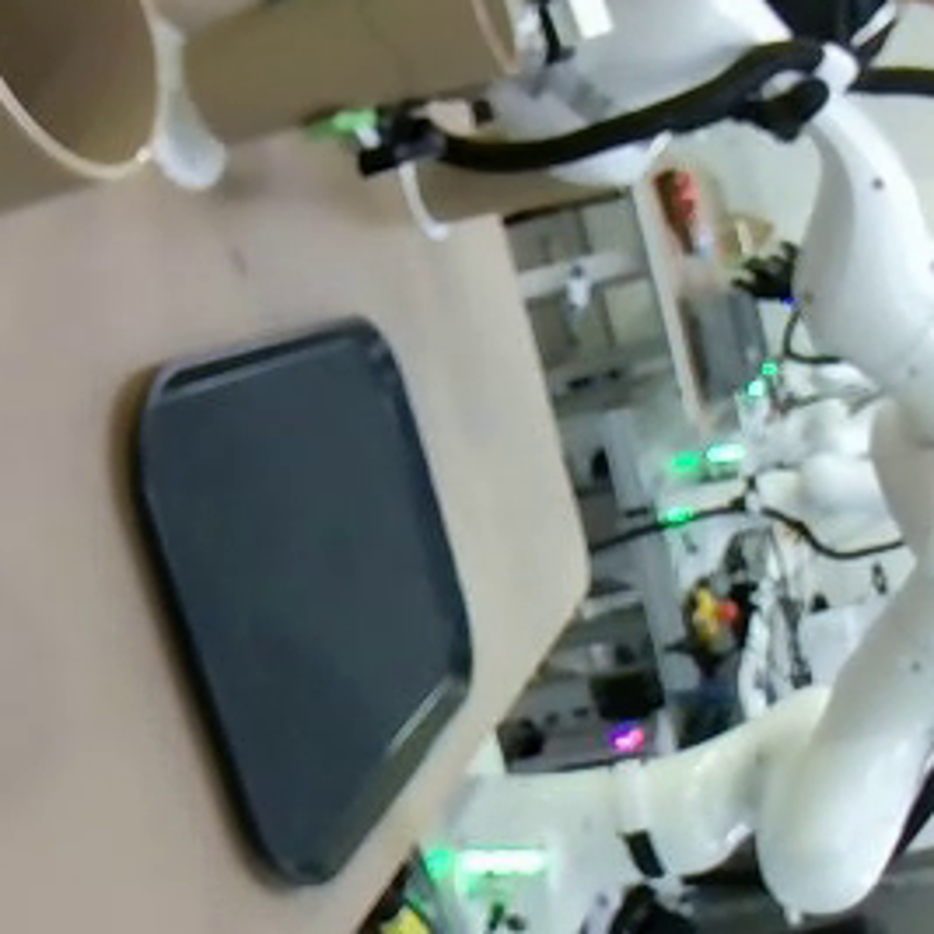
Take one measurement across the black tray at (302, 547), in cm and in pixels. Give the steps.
Actual size ≈ 26.4 cm
Opposite edges: (246, 351), (377, 823)
Size in pixels = √((377 - 246)² + (823 - 351)²) = 490 px
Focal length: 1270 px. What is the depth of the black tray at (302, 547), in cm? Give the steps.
Distance from the camera = focal length × actual size / size in pixels = 1270 × 26.4 / 490 = 68.4 cm
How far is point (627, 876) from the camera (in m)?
1.16
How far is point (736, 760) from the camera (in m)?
1.09
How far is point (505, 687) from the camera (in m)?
0.96
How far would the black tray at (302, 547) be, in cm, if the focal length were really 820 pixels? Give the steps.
Distance from the camera = focal length × actual size / size in pixels = 820 × 26.4 / 490 = 44.2 cm
